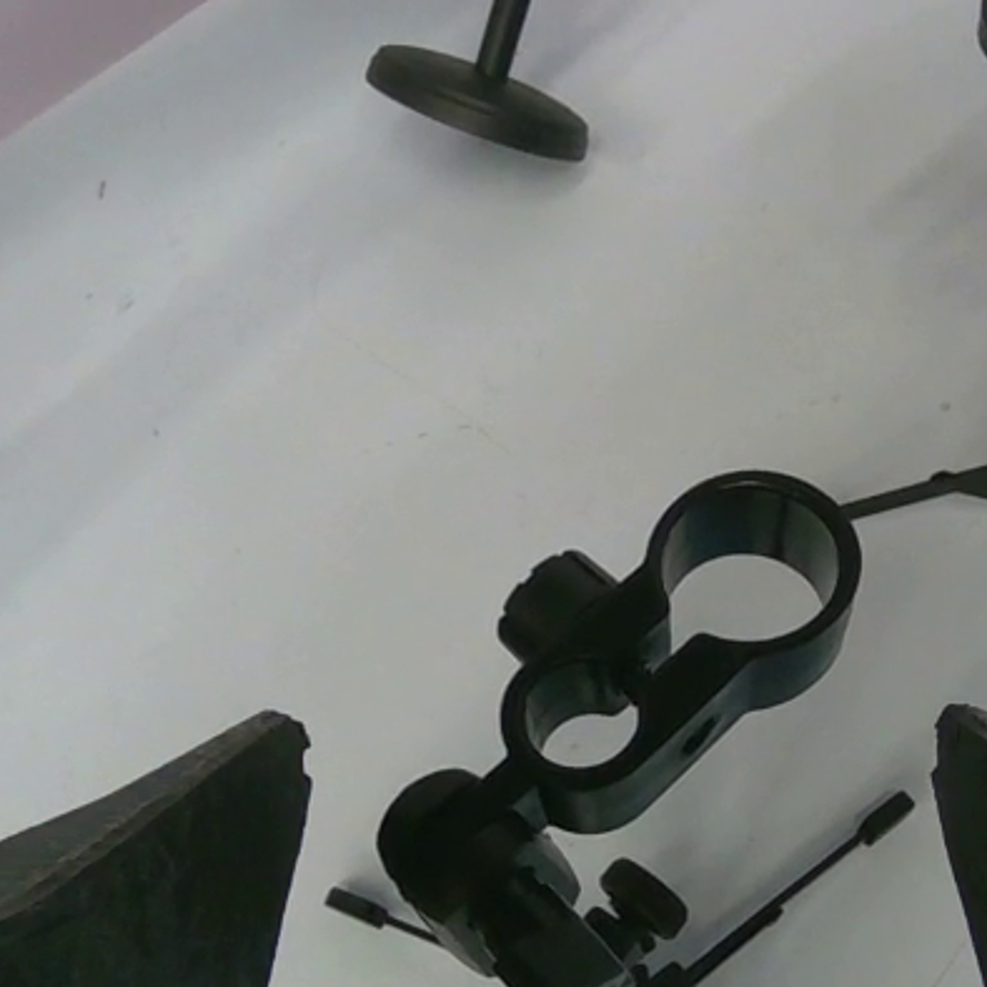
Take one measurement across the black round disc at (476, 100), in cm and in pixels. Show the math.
Real size ≈ 10.6 cm
Endpoints: (374, 60), (585, 144)
Apparent size = sqrt((585 - 374)^2 + (144 - 60)^2) = 227 px
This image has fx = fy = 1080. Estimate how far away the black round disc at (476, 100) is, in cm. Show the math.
Distance = focal length * real size / apparent size = 1080 * 10.6 / 227 = 50.4 cm
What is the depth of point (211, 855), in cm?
11.4
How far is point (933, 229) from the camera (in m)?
0.514
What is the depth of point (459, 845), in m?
0.134
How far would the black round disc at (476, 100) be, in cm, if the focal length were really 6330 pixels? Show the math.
Distance = focal length * real size / apparent size = 6330 * 10.6 / 227 = 295.6 cm
